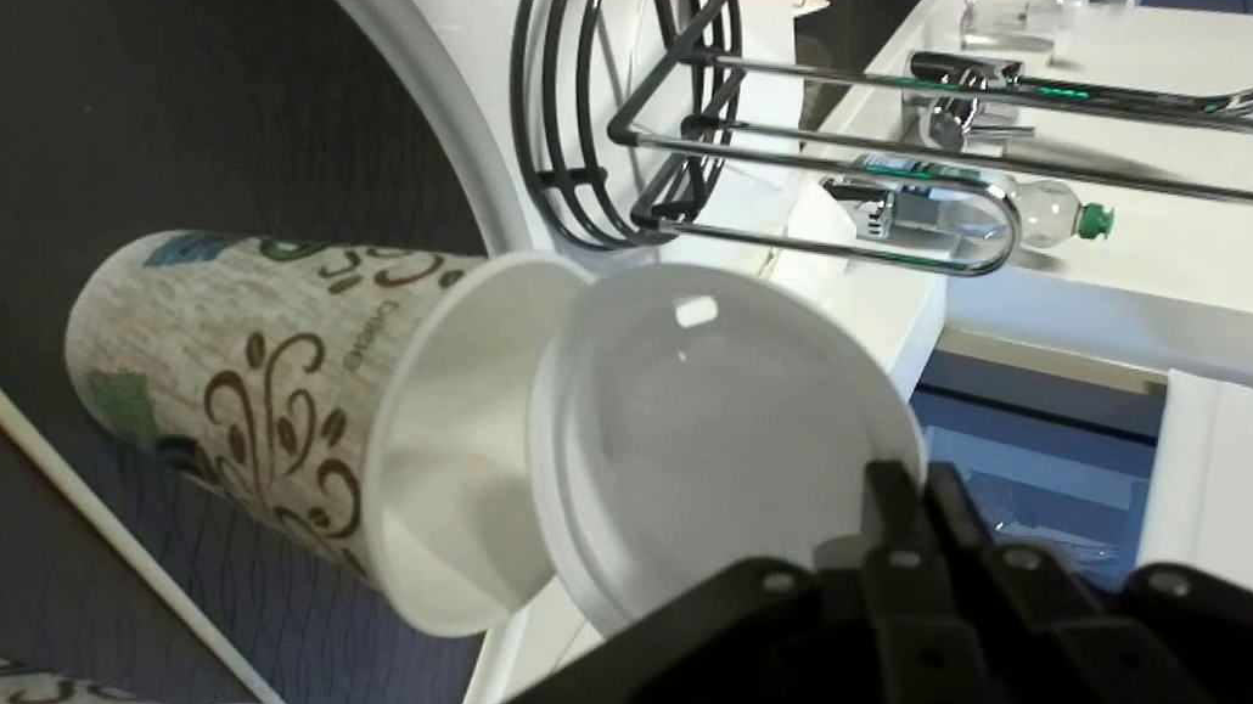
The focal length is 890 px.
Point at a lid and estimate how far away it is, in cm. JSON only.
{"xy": [715, 407], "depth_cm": 19.8}
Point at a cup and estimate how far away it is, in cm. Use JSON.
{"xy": [260, 367], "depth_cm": 18.7}
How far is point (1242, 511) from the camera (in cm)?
69.1
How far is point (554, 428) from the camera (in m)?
0.20
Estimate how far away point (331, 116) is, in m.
0.27
